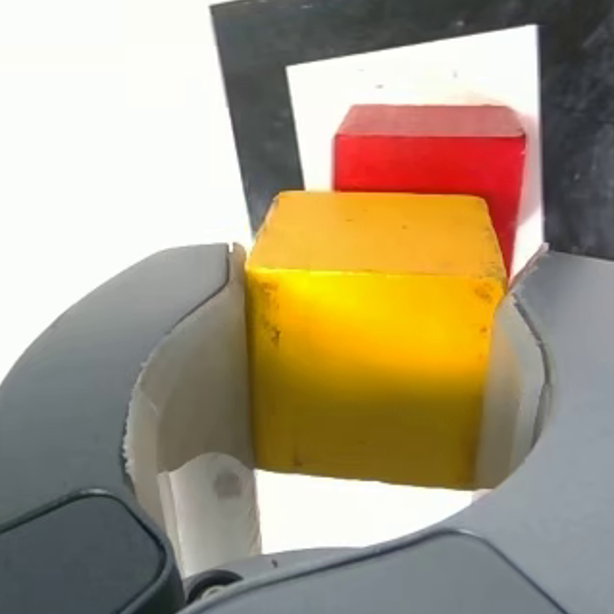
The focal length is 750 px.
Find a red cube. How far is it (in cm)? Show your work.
Position in the image: (391, 149)
Edge pixels: (334, 166), (521, 189)
Span in the image = √((521 - 334)² + (189 - 166)²) = 188 px
Physical span ≈ 3.8 cm
Distance from the camera = focal length · physical span / span in the image = 750 · 3.8 / 188 = 15.2 cm
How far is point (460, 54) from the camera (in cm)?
18.5
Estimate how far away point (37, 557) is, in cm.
6.8
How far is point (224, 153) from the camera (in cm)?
20.9
